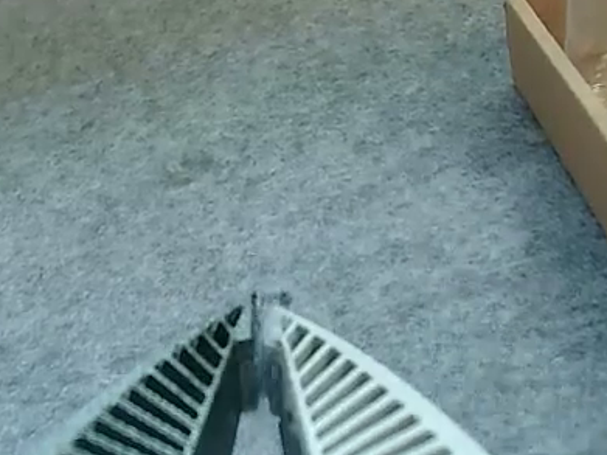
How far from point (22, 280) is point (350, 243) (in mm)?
133

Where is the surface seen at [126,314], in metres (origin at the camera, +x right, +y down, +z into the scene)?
(-0.064, 0.032, 0.253)

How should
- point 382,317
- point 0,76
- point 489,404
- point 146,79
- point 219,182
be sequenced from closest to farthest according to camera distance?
point 489,404 → point 382,317 → point 219,182 → point 146,79 → point 0,76

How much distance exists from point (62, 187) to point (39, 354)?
0.287 ft

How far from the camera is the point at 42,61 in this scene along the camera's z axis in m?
0.39

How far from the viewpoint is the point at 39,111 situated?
0.35 meters

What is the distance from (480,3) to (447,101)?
67 mm

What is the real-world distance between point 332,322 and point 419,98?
0.11m

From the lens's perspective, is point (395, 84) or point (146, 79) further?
point (146, 79)

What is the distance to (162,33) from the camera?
373 mm

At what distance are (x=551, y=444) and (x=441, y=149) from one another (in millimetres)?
118

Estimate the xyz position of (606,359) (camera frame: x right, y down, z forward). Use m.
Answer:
(0.085, 0.037, 0.201)

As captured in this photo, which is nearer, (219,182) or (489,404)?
(489,404)

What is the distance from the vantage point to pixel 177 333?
0.794 ft

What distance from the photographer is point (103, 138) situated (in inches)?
12.78

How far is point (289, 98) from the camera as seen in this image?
311 millimetres

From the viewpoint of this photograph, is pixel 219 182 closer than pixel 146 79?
Yes

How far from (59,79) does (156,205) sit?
127 mm

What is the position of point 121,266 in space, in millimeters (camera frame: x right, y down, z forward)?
(-70, 15, 269)

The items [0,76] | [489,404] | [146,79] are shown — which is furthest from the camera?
[0,76]

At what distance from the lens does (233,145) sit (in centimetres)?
30.0

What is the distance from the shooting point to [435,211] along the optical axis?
250 mm

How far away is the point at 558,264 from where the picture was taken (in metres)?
0.22
